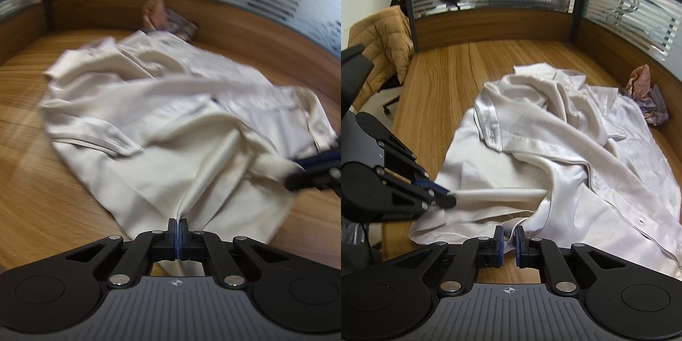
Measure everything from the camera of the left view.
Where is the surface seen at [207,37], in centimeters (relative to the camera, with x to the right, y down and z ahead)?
(9.6, -35.8, 43.5)

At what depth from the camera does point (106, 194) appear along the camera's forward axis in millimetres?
197

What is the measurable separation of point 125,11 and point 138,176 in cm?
52.4

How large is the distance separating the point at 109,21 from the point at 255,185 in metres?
0.603

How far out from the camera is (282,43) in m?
0.393

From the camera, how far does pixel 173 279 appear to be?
0.060m

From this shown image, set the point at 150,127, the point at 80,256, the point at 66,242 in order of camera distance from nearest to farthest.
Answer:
1. the point at 80,256
2. the point at 66,242
3. the point at 150,127

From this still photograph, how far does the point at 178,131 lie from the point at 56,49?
0.464 meters

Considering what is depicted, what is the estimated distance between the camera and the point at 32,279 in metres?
0.050

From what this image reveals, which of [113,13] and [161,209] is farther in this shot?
[113,13]

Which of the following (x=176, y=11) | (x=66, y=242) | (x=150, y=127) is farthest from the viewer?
(x=176, y=11)

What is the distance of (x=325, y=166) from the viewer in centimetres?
13.6

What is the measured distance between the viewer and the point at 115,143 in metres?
0.213

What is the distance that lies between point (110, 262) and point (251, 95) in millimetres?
351

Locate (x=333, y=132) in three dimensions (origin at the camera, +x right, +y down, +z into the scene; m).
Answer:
(0.321, -0.079, 0.287)

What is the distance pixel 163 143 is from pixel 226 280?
0.185 meters

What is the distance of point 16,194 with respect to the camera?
19.9 centimetres

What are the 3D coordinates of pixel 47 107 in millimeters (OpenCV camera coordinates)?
(-158, -82, 209)

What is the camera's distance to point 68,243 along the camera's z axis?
18.1 cm

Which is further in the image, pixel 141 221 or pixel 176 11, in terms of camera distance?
pixel 176 11

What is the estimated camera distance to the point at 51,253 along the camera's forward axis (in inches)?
6.76

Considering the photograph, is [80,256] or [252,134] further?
[252,134]

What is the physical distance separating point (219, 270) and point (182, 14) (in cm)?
55.8
